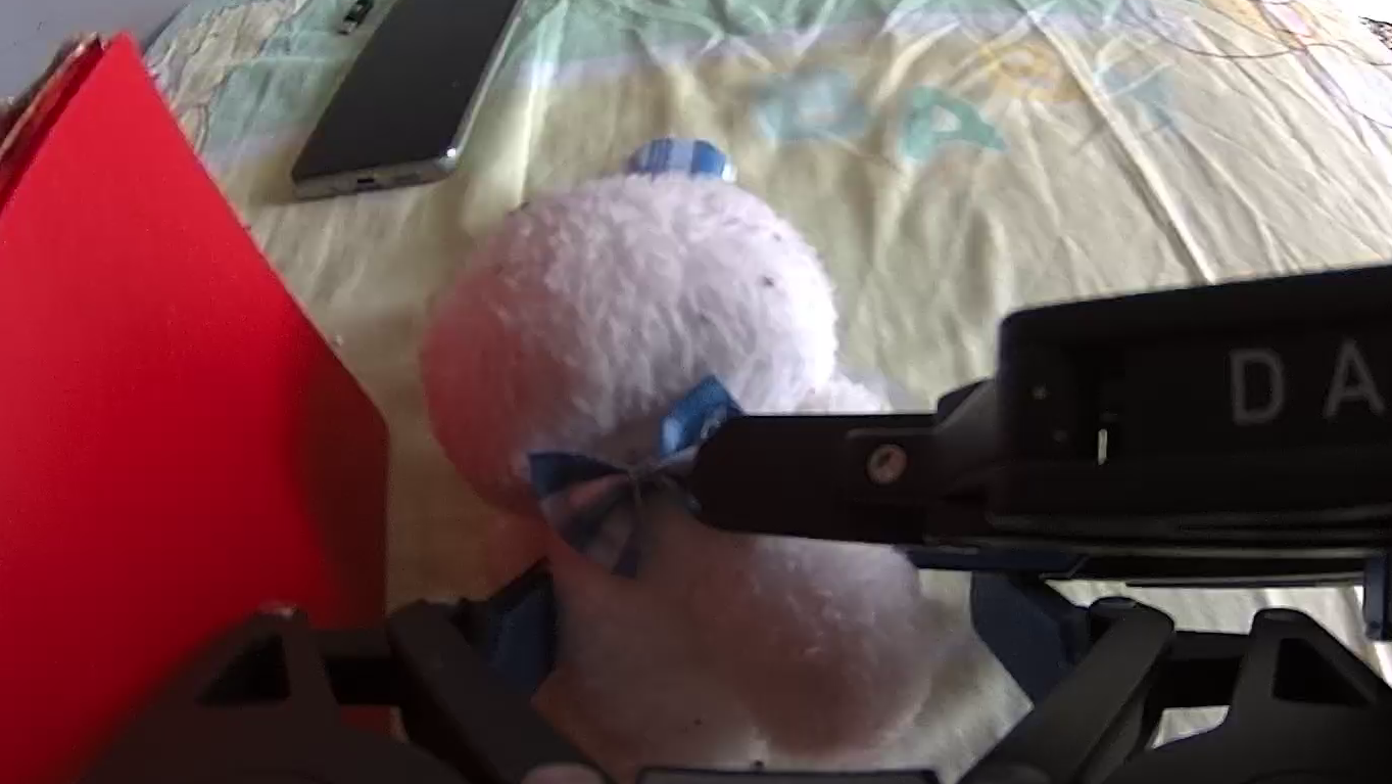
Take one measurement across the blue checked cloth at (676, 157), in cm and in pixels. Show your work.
Actual size ≈ 2.7 cm
Edge pixels: (633, 154), (730, 162)
Size in the image = sqrt((730 - 633)^2 + (162 - 154)^2) = 97 px
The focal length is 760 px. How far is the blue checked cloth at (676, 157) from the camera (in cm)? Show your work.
Depth = focal length * actual size / size in the image = 760 * 2.7 / 97 = 21.2 cm
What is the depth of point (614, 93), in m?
0.259
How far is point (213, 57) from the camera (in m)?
0.314
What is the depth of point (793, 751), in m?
0.112
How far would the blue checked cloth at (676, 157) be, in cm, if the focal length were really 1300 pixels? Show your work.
Depth = focal length * actual size / size in the image = 1300 * 2.7 / 97 = 36.2 cm
